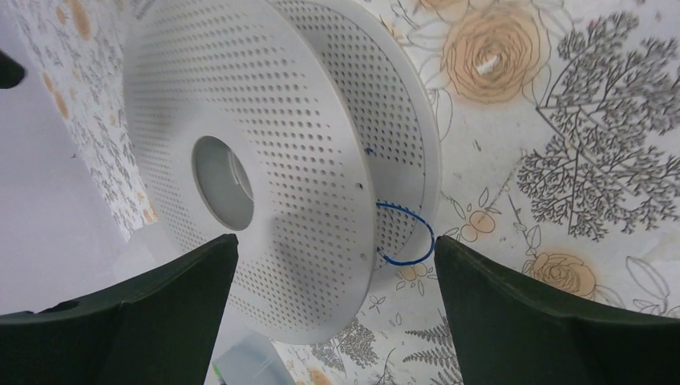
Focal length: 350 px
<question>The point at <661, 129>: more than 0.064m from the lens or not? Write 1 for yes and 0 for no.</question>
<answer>1</answer>
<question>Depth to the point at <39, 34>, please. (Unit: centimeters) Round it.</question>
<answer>46cm</answer>
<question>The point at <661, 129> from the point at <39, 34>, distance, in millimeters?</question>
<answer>655mm</answer>
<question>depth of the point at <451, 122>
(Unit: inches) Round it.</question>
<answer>7in</answer>
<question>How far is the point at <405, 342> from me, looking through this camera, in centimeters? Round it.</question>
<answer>24cm</answer>
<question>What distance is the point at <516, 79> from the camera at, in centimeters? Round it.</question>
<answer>14cm</answer>
